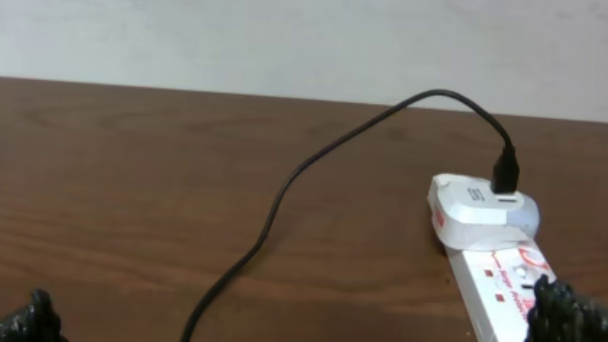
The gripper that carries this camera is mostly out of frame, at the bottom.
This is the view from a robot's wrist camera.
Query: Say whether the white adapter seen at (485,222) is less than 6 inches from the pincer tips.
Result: no
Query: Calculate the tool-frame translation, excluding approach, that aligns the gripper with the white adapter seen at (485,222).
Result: right by 5.3 inches, down by 3.8 inches
